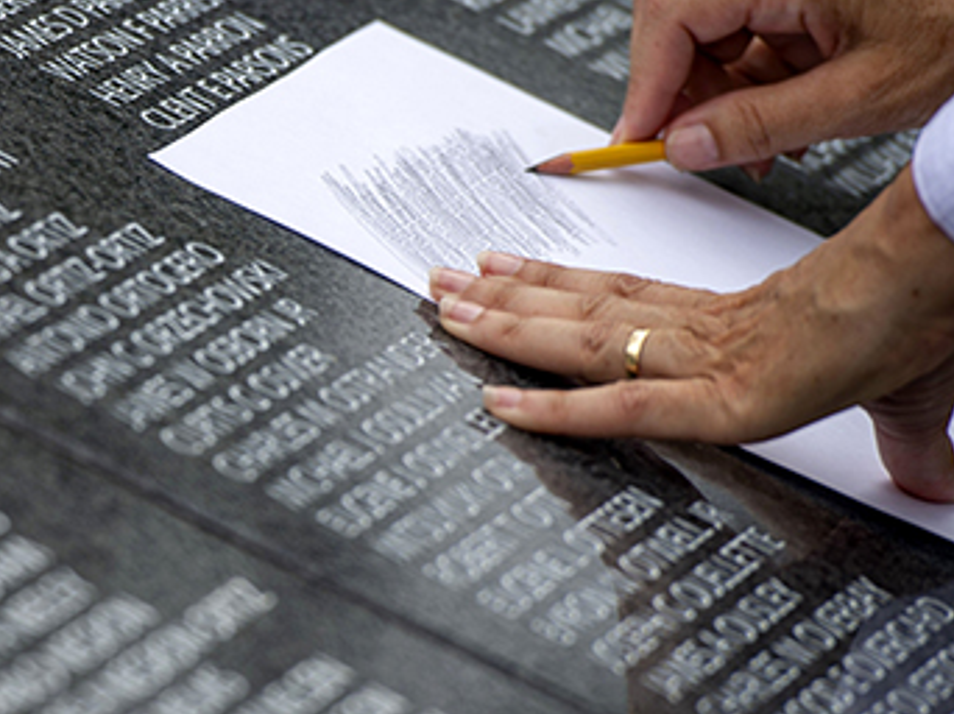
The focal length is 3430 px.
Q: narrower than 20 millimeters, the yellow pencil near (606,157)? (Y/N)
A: Y
